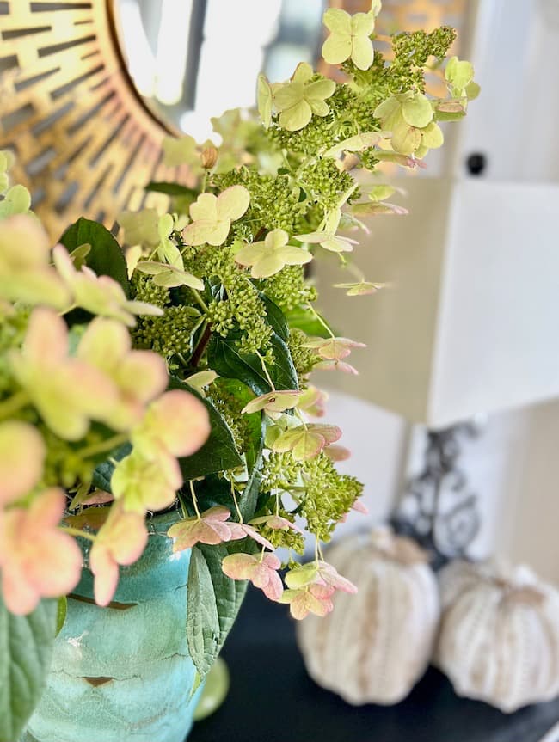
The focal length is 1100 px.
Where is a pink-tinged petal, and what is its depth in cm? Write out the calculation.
Pixel: (174, 425)
Edges: (132, 441), (207, 412)
Size in the image = sqrt((207 - 132)^2 + (441 - 412)^2) = 80 px
True size: about 2.9 cm
Distance from the camera = focal length * true size / size in the image = 1100 * 2.9 / 80 = 39.9 cm
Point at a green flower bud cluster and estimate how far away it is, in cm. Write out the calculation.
Pixel: (235, 299)
Edges: (206, 248), (260, 349)
Size in the image = sqrt((260 - 206)^2 + (349 - 248)^2) = 115 px
True size: about 5.3 cm
Distance from the camera = focal length * true size / size in the image = 1100 * 5.3 / 115 = 50.7 cm
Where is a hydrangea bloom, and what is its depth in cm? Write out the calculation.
Pixel: (61, 379)
Edges: (30, 317), (89, 426)
Size in the image = sqrt((89 - 30)^2 + (426 - 317)^2) = 124 px
True size: about 4.1 cm
Distance from the camera = focal length * true size / size in the image = 1100 * 4.1 / 124 = 36.4 cm
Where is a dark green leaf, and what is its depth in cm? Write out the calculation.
Pixel: (211, 603)
Edges: (202, 677), (216, 546)
Size in the image = sqrt((216 - 202)^2 + (677 - 546)^2) = 132 px
True size: about 6.2 cm
Distance from the camera = focal length * true size / size in the image = 1100 * 6.2 / 132 = 51.7 cm
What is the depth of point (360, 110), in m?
0.51
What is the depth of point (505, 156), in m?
1.21
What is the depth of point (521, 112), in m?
1.22
